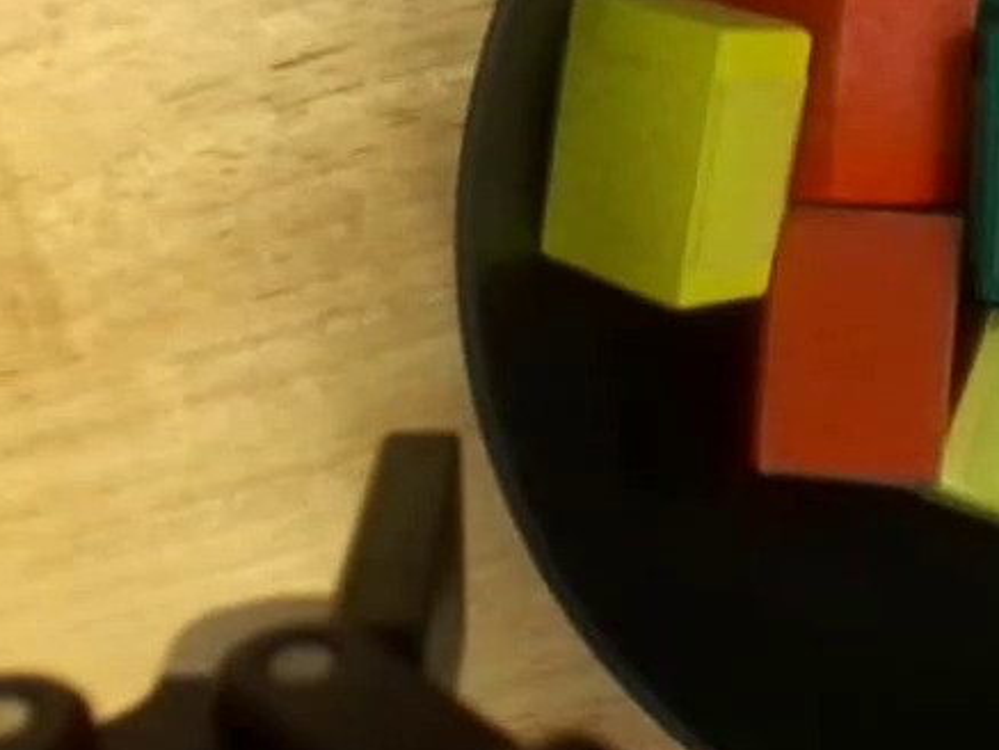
1. Let's figure out how wide the pale yellow-green block located at 677,62 is. (in millimetres)
32 mm.
2. the pale yellow-green block located at 677,62 or the black bowl nearer to camera
The pale yellow-green block.
